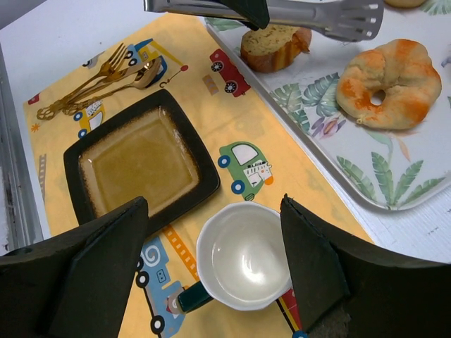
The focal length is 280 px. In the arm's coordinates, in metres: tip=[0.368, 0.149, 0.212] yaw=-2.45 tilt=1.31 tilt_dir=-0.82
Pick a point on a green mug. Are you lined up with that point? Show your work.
Green mug: at (243, 257)
Where the gripper would land if lowered straight down: (244, 240)
Error right in the image ≈ -0.002 m
Error up in the image ≈ -0.014 m
Image right, in the arm's axes = (cos(yaw), sin(yaw)) = (cos(-2.45), sin(-2.45)) = (-0.770, -0.638)
Image up, in the arm's axes = (-sin(yaw), cos(yaw)) = (0.638, -0.770)
Move = error right × image right + error up × image up = -0.002 × (-0.770, -0.638) + (-0.014) × (0.638, -0.770) = (-0.007, 0.012) m
Target = tip + move = (0.368, 0.149) + (-0.007, 0.012) = (0.361, 0.161) m
Distance to move = √((-0.007)² + 0.012²) = 0.014 m
Lined up (within 0.02 m)? 0.014 < 0.02, so yes
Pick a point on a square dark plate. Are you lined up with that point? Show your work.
Square dark plate: at (141, 158)
Where the gripper would land if lowered straight down: (244, 240)
Error right in the image ≈ -0.163 m
Error up in the image ≈ 0.137 m
Image right, in the arm's axes = (cos(yaw), sin(yaw)) = (cos(-2.45), sin(-2.45)) = (-0.770, -0.638)
Image up, in the arm's axes = (-sin(yaw), cos(yaw)) = (0.638, -0.770)
Move = error right × image right + error up × image up = -0.163 × (-0.770, -0.638) + 0.137 × (0.638, -0.770) = (0.213, -0.001) m
Target = tip + move = (0.368, 0.149) + (0.213, -0.001) = (0.581, 0.148) m
Distance to move = √(0.213² + (-0.001)²) = 0.213 m
Lined up (within 0.02 m)? 0.213 ≥ 0.02, so no
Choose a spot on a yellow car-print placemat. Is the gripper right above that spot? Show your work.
Yellow car-print placemat: at (296, 151)
Where the gripper would land if lowered straight down: (244, 240)
Error right in the image ≈ 0.058 m
Error up in the image ≈ 0.126 m
Image right, in the arm's axes = (cos(yaw), sin(yaw)) = (cos(-2.45), sin(-2.45)) = (-0.770, -0.638)
Image up, in the arm's axes = (-sin(yaw), cos(yaw)) = (0.638, -0.770)
Move = error right × image right + error up × image up = 0.058 × (-0.770, -0.638) + 0.126 × (0.638, -0.770) = (0.036, -0.134) m
Target = tip + move = (0.368, 0.149) + (0.036, -0.134) = (0.404, 0.015) m
Distance to move = √(0.036² + (-0.134)²) = 0.139 m
Lined up (within 0.02 m)? 0.139 ≥ 0.02, so no
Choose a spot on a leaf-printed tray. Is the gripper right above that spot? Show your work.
Leaf-printed tray: at (366, 176)
Where the gripper would land if lowered straight down: (244, 240)
Error right in the image ≈ 0.135 m
Error up in the image ≈ 0.084 m
Image right, in the arm's axes = (cos(yaw), sin(yaw)) = (cos(-2.45), sin(-2.45)) = (-0.770, -0.638)
Image up, in the arm's axes = (-sin(yaw), cos(yaw)) = (0.638, -0.770)
Move = error right × image right + error up × image up = 0.135 × (-0.770, -0.638) + 0.084 × (0.638, -0.770) = (-0.050, -0.151) m
Target = tip + move = (0.368, 0.149) + (-0.050, -0.151) = (0.318, -0.002) m
Distance to move = √((-0.050)² + (-0.151)²) = 0.159 m
Lined up (within 0.02 m)? 0.159 ≥ 0.02, so no
